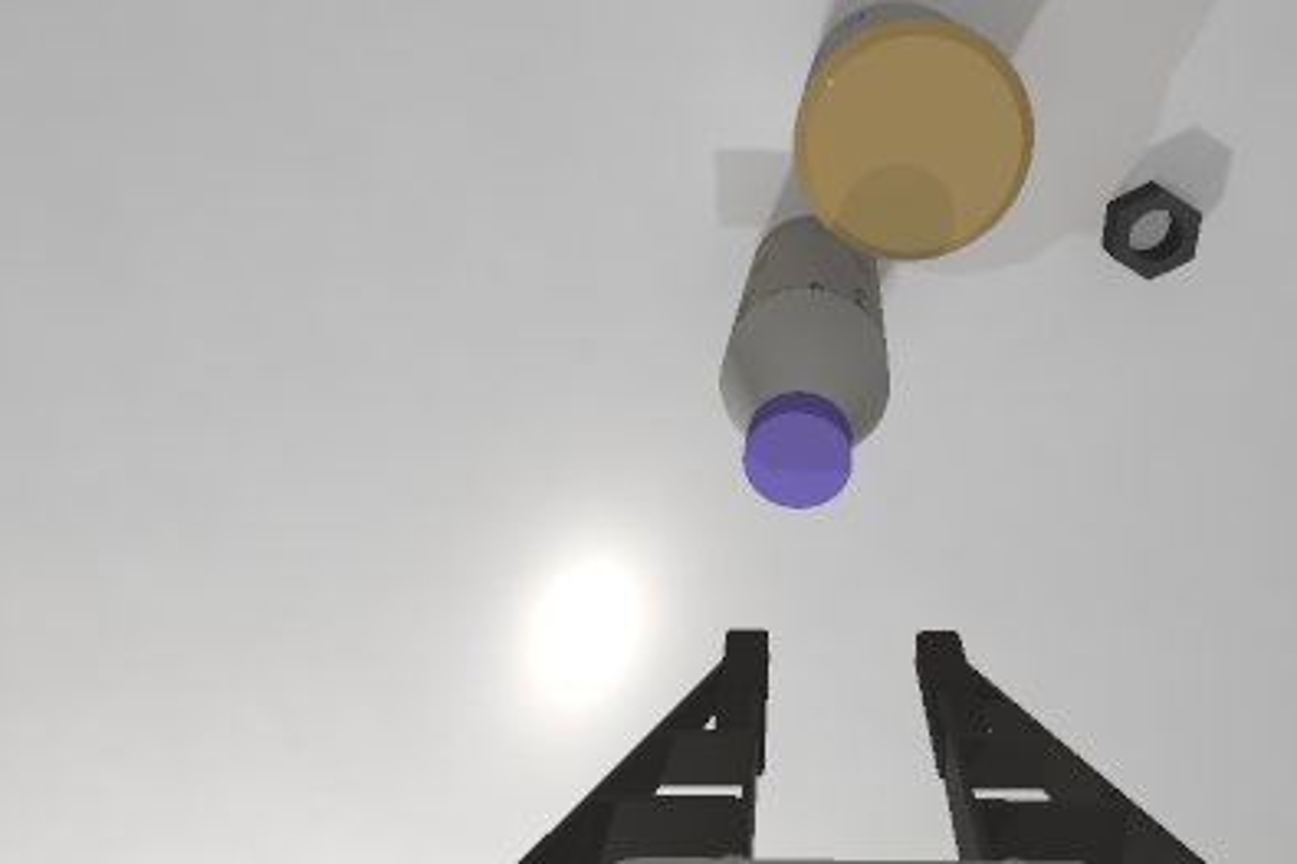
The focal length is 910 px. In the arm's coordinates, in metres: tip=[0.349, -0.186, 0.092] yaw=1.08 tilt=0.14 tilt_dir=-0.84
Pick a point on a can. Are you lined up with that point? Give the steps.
Can: at (911, 133)
Spot straight below the gripper: (842, 469)
Gap right in the image ≈ 0.017 m
Gap up in the image ≈ 0.084 m
Image right, in the arm's axes = (cos(yaw), sin(yaw)) = (cos(1.08), sin(1.08)) = (0.471, 0.882)
Image up, in the arm's axes = (-sin(yaw), cos(yaw)) = (-0.882, 0.471)
Move = gap right × image right + gap up × image up = 0.017 × (0.471, 0.882) + 0.084 × (-0.882, 0.471) = (-0.066, 0.055) m
Goal = tip + move = (0.349, -0.186) + (-0.066, 0.055) = (0.283, -0.131) m
Length of the move = √((-0.066)² + 0.055²) = 0.086 m
Lined up (within 0.02 m)? 0.086 ≥ 0.02, so no
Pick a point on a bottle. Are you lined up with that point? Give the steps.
Bottle: at (806, 363)
Spot straight below the gripper: (842, 469)
Gap right in the image ≈ -0.011 m
Gap up in the image ≈ 0.019 m
Image right, in the arm's axes = (cos(yaw), sin(yaw)) = (cos(1.08), sin(1.08)) = (0.471, 0.882)
Image up, in the arm's axes = (-sin(yaw), cos(yaw)) = (-0.882, 0.471)
Move = gap right × image right + gap up × image up = -0.011 × (0.471, 0.882) + 0.019 × (-0.882, 0.471) = (-0.022, -0.001) m
Goal = tip + move = (0.349, -0.186) + (-0.022, -0.001) = (0.327, -0.187) m
Length of the move = √((-0.022)² + (-0.001)²) = 0.022 m
Lined up (within 0.02 m)? 0.022 ≥ 0.02, so no
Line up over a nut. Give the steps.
Nut: at (1167, 248)
Spot straight below the gripper: (842, 469)
Gap right in the image ≈ 0.130 m
Gap up in the image ≈ 0.020 m
Image right, in the arm's axes = (cos(yaw), sin(yaw)) = (cos(1.08), sin(1.08)) = (0.471, 0.882)
Image up, in the arm's axes = (-sin(yaw), cos(yaw)) = (-0.882, 0.471)
Move = gap right × image right + gap up × image up = 0.130 × (0.471, 0.882) + 0.020 × (-0.882, 0.471) = (0.044, 0.124) m
Goal = tip + move = (0.349, -0.186) + (0.044, 0.124) = (0.393, -0.062) m
Length of the move = √(0.044² + 0.124²) = 0.132 m
Lined up before moving (within 0.02 m)? 0.132 ≥ 0.02, so no
